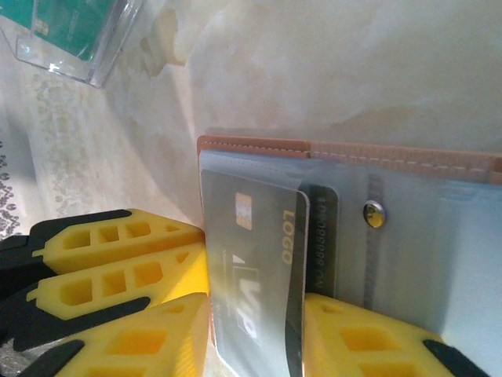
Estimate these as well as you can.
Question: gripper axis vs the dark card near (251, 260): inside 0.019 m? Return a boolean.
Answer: true

